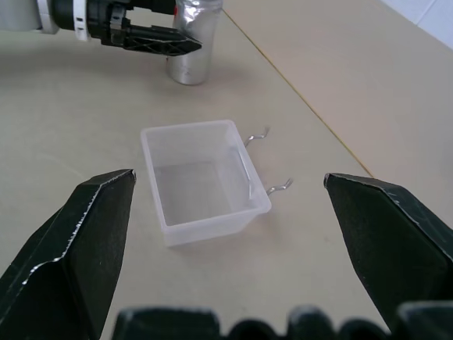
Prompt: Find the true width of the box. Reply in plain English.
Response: The box is roughly 3 inches across.

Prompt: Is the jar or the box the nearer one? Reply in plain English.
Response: Checking the jar against the box, the one with less depth is the box.

